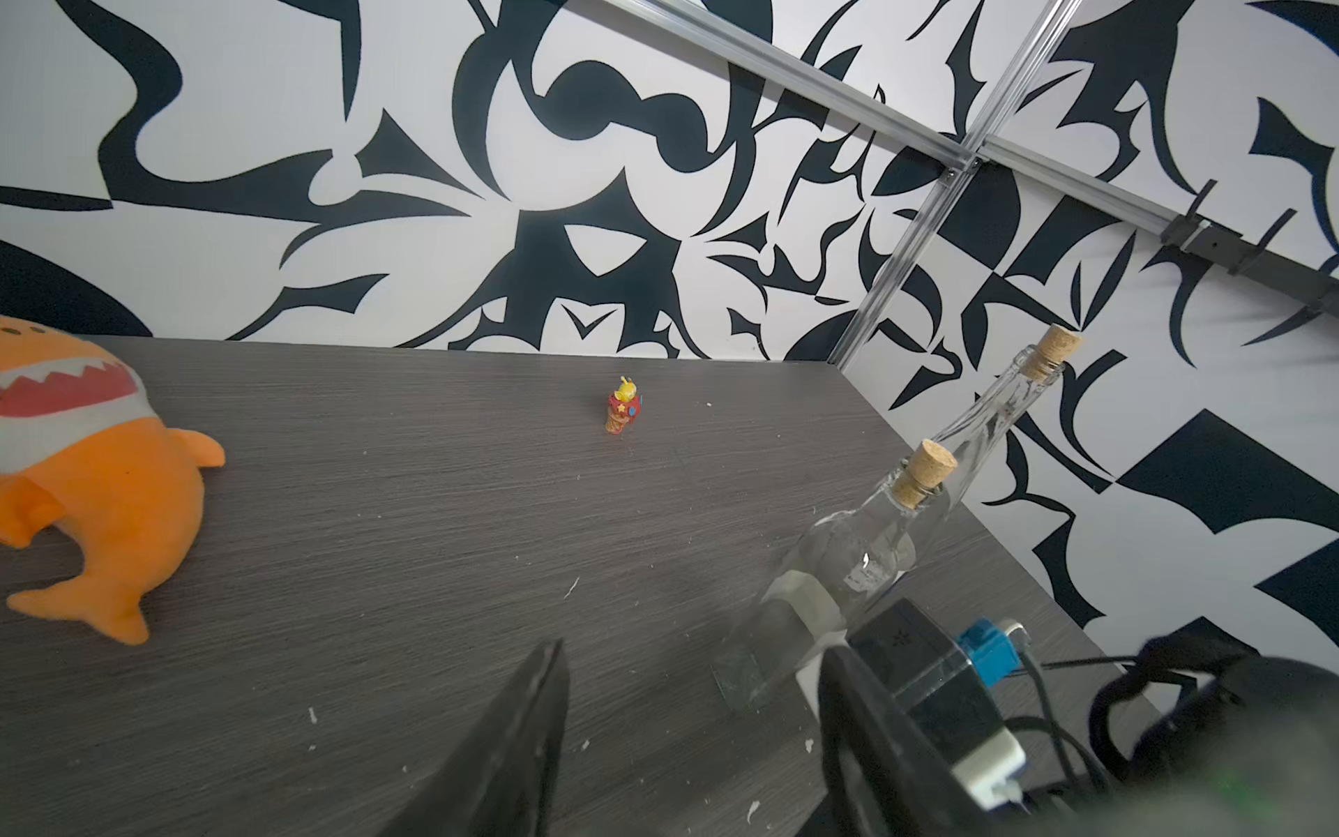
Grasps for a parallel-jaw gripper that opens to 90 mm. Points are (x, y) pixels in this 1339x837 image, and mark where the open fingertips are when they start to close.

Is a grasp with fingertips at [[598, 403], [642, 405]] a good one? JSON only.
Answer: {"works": true}

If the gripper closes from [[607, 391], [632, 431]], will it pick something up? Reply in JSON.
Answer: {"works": true}

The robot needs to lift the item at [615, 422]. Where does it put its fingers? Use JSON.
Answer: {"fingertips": [[596, 405], [646, 409]]}

